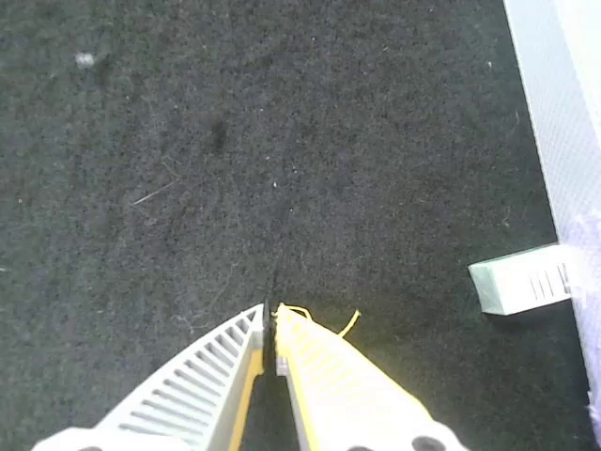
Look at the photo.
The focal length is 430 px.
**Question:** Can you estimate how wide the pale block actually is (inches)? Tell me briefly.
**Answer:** Approximately 0.7 in.

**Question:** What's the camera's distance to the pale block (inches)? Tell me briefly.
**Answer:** It's roughly 5.7 in from the lens.

